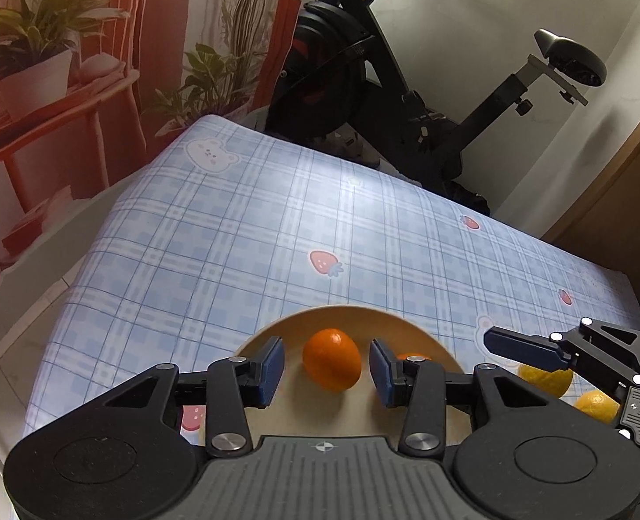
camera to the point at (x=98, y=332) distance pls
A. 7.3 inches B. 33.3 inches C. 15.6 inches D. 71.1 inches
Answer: A.
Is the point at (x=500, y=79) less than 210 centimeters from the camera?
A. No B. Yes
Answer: B.
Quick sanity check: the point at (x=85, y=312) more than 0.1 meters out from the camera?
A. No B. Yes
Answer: B.
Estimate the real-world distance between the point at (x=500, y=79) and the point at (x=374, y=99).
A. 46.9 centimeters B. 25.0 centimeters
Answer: A.
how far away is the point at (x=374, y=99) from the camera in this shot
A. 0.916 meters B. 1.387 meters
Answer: A.
